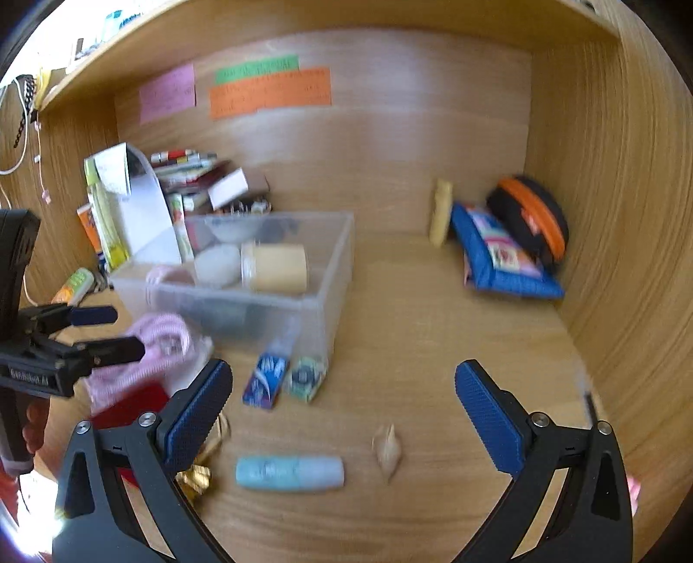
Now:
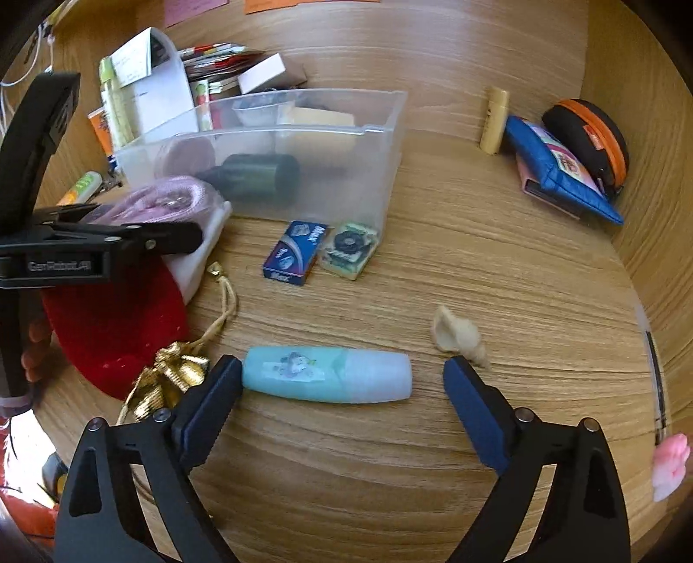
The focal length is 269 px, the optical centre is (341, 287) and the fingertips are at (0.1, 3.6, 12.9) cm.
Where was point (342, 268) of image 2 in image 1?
[299, 395]
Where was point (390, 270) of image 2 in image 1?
[337, 392]
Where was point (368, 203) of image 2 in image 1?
[316, 342]
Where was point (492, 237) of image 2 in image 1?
[428, 347]
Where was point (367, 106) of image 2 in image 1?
[316, 237]
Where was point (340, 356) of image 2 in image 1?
[296, 463]
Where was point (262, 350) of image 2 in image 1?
[247, 460]
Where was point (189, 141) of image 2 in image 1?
[172, 274]
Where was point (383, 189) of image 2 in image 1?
[327, 327]
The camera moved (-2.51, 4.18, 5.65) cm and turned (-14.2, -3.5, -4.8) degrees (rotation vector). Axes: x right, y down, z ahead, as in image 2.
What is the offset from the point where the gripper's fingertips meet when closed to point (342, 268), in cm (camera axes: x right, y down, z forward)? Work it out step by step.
Same point in image 1: (299, 395)
Lens distortion: too large to triangulate
Estimated depth: about 15.2 cm
Right of the camera = (x - centre x) * depth / focal length = (342 - 341) * 15.2 / 269 = 0.1 cm
Down from the camera = (y - centre y) * depth / focal length = (268 - 287) * 15.2 / 269 = -1.1 cm
Offset = (right, down, depth) - fingertips = (0.1, -1.1, 15.2) - (0.1, 3.6, 12.9) = (0.0, -4.7, 2.3) cm
Between the fingers? no
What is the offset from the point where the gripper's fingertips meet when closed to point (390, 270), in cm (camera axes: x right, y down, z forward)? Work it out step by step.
Same point in image 1: (337, 392)
Lens distortion: too large to triangulate
Estimated depth: about 15.9 cm
Right of the camera = (x - centre x) * depth / focal length = (390 - 341) * 15.9 / 269 = 2.9 cm
Down from the camera = (y - centre y) * depth / focal length = (270 - 287) * 15.9 / 269 = -1.0 cm
Offset = (right, down, depth) - fingertips = (2.9, -1.0, 15.9) - (0.1, 3.6, 12.9) = (2.8, -4.6, 3.0) cm
Between the fingers? no
